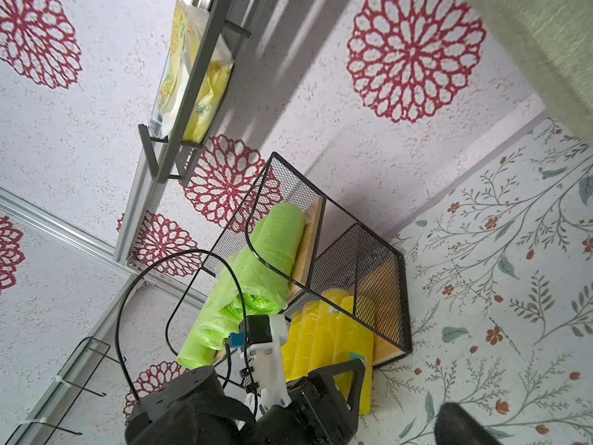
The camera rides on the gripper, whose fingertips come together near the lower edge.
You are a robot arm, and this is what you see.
From the end effector fingertips to the yellow roll at (353, 345) it is 12.1 inches.
